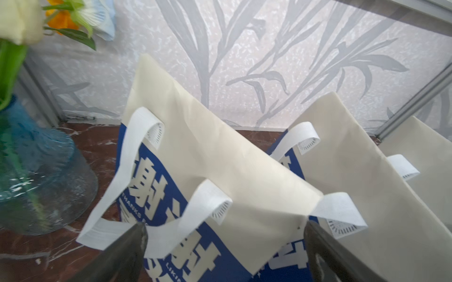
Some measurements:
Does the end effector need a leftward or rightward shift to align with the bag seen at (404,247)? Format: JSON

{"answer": "right"}

